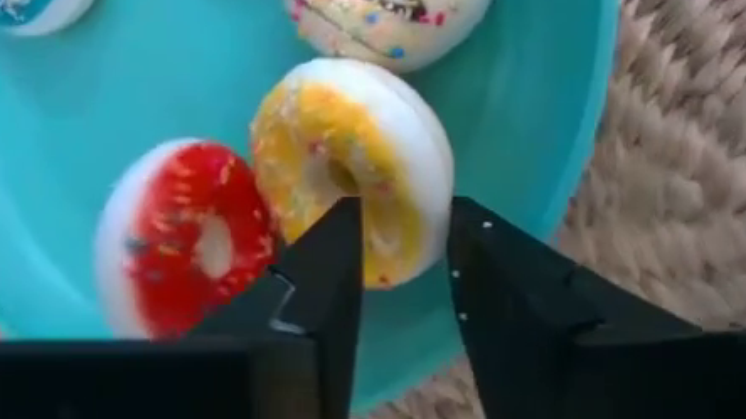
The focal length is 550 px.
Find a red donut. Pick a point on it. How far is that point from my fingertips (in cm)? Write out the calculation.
Where the fingertips would meet: pixel (415, 226), depth ≈ 10.9 cm
Red donut: pixel (191, 238), depth ≈ 12.1 cm
Ahead = object depth − fingertip depth = 12.1 − 10.9 = 1.2 cm
Right of the fingertips ≈ -4.8 cm
Down from the fingertips ≈ 0.5 cm
Total distance = √(ahead² + right² + down²) = √(1.2² + (-4.8)² + 0.5²) = 5.0 cm
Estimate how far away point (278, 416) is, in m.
0.039
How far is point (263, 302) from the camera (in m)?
0.065
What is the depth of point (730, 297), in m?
0.113
